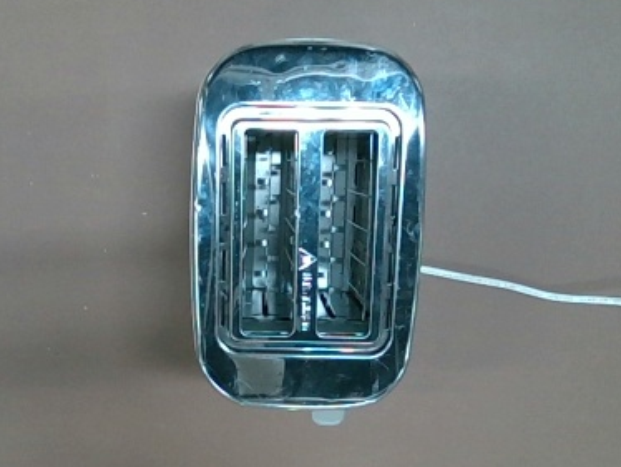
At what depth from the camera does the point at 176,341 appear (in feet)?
2.023

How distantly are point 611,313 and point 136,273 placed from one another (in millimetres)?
460

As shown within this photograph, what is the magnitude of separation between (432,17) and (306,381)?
356 mm

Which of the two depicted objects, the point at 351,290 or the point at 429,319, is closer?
the point at 351,290

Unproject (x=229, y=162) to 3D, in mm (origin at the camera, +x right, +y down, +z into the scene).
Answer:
(-54, -47, 423)

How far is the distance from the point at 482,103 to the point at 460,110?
2.0 centimetres

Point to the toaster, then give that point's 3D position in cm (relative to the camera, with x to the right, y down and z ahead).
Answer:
(309, 260), at (-0.2, 1.8, 43.5)

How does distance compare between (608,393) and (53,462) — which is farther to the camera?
(608,393)

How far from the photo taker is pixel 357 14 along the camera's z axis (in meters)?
0.599

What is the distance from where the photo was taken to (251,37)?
0.592 meters

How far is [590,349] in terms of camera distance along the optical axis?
0.653 meters

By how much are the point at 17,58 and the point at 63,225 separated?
0.159 m

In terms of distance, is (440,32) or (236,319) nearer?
(236,319)

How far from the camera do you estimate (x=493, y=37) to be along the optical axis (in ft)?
2.009

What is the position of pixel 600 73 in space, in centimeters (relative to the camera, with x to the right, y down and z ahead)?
(26.1, -14.4, 62.5)

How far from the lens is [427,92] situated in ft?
2.010

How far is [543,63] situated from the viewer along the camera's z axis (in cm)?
61.9

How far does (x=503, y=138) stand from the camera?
0.623 meters
